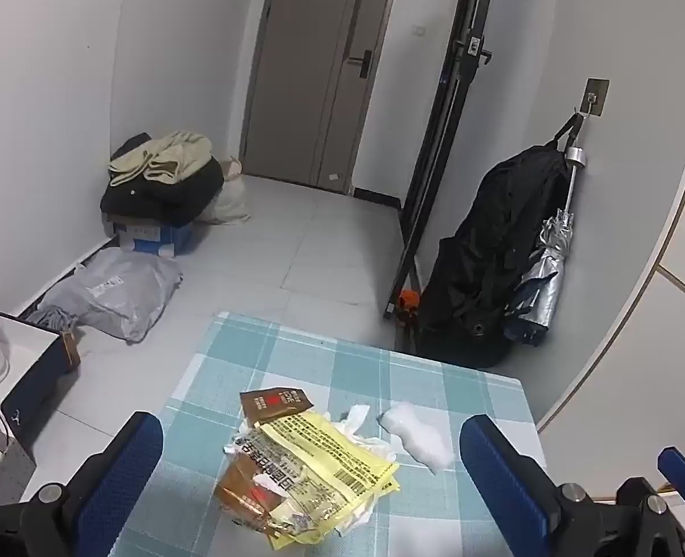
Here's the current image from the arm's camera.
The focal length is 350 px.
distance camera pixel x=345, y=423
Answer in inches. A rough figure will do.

About 12 inches.

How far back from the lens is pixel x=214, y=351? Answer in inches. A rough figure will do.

About 15 inches.

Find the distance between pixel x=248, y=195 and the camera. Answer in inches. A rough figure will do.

About 81 inches.

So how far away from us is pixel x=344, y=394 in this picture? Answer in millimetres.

About 375 millimetres.

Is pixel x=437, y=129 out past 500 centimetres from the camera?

No.

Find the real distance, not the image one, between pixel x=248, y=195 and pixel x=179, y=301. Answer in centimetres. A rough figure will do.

About 115 centimetres.

